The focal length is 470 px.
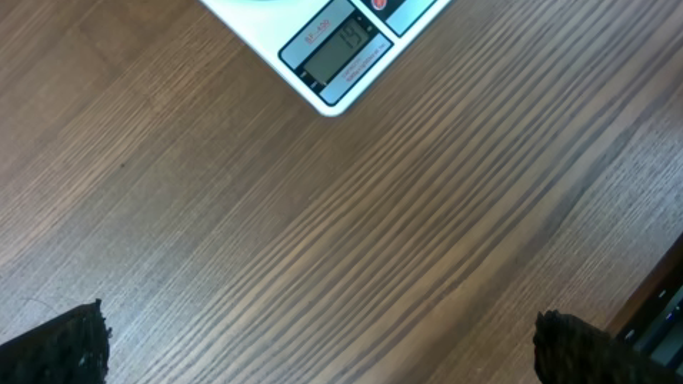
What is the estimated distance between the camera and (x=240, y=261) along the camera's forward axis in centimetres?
33.1

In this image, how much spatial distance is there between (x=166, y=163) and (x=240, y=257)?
87mm

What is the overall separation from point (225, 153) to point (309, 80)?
80 millimetres

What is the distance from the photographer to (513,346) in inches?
13.22

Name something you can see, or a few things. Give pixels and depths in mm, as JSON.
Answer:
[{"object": "display", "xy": [335, 47], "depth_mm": 323}]

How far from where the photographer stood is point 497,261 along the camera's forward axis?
33.8 centimetres

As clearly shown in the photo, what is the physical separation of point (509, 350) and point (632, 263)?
0.364ft

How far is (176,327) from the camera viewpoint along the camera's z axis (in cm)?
32.7

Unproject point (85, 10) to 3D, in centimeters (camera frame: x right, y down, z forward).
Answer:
(-19.2, -13.6, 33.5)

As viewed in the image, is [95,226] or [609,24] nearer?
[95,226]

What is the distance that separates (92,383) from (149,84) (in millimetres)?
284

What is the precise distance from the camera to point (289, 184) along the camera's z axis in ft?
1.098

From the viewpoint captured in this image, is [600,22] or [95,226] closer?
[95,226]

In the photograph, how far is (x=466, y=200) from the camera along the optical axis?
0.339 metres

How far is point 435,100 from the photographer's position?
0.342 m

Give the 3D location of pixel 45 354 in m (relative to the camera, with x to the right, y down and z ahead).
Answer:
(-0.049, 0.027, 0.076)

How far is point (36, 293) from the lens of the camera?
0.324 metres
